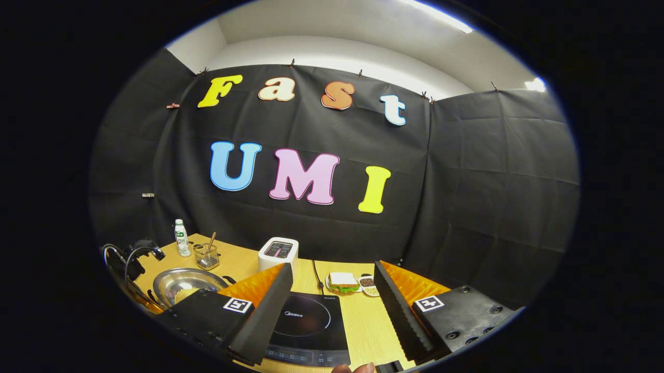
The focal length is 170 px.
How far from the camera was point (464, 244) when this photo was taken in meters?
0.65

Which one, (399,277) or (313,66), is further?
(313,66)

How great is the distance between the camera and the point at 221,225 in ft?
2.70

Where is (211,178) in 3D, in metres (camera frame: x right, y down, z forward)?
(-0.708, -0.079, 0.793)

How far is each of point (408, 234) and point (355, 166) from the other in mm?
633

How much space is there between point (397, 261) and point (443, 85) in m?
1.94

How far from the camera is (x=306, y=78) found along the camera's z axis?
0.88 meters

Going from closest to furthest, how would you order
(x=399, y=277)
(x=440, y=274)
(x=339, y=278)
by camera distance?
(x=399, y=277), (x=339, y=278), (x=440, y=274)

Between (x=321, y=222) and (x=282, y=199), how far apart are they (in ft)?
0.85

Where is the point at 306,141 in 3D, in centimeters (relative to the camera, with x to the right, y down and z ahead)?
(-14.5, -31.6, 89.3)

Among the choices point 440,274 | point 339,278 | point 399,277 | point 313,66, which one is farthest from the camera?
point 313,66

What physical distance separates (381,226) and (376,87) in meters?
1.10

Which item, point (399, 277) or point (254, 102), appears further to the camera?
point (254, 102)

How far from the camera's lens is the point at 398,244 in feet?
3.31

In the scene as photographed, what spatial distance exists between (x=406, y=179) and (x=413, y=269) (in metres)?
0.69

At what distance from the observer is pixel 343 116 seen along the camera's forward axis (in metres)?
0.93

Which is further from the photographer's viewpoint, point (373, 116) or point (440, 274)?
point (373, 116)

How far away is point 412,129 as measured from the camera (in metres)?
1.01

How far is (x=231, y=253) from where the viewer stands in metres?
0.69

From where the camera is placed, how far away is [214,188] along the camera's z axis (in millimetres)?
804

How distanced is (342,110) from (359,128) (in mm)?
174

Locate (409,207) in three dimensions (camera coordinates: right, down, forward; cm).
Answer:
(50.6, 12.4, 101.2)

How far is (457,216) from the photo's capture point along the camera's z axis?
2.451 feet
